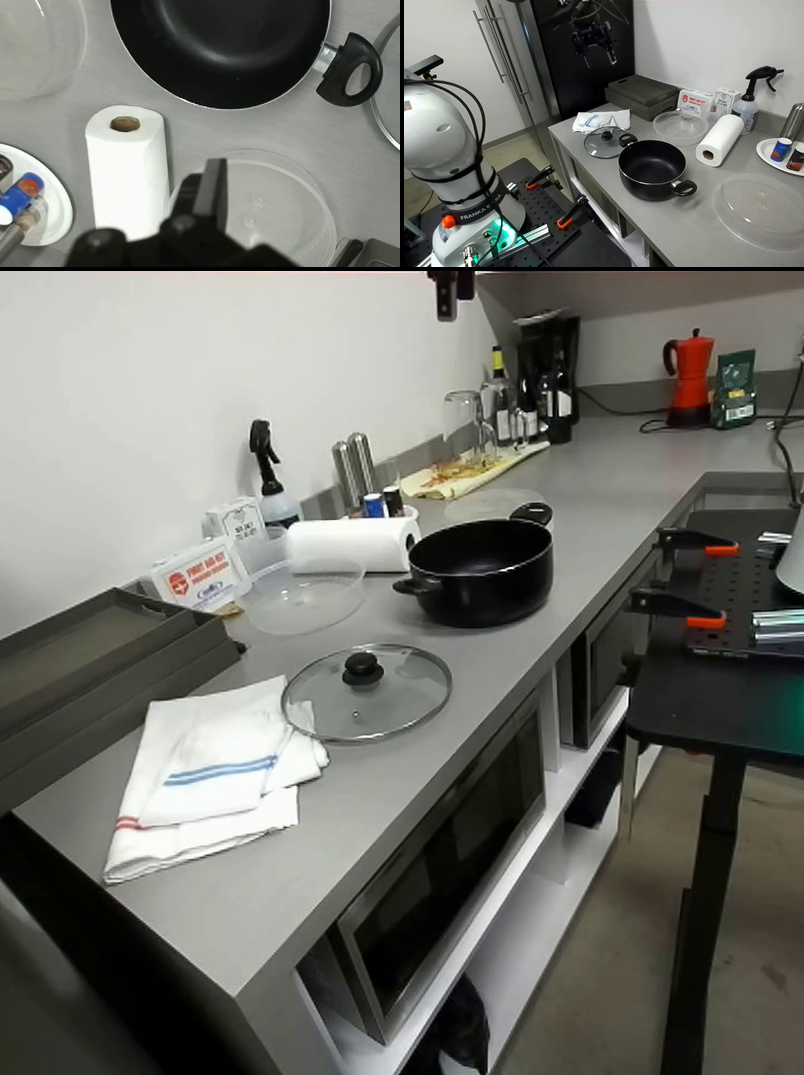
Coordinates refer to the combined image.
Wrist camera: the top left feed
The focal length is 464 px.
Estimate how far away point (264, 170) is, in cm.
73.4
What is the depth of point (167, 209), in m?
0.767
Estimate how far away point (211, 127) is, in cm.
70.7
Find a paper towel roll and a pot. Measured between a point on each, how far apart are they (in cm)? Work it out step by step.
Paper towel roll: at (128, 180), depth: about 67.1 cm
Pot: at (224, 3), depth: about 59.2 cm
Difference in the image plane: about 27.6 cm
Depth difference = 67.1 - 59.2 = 7.9 cm
Distance = sqrt(difference in the image plane^2 + depth difference^2) = sqrt(27.6^2 + 7.9^2) = 28.7 cm
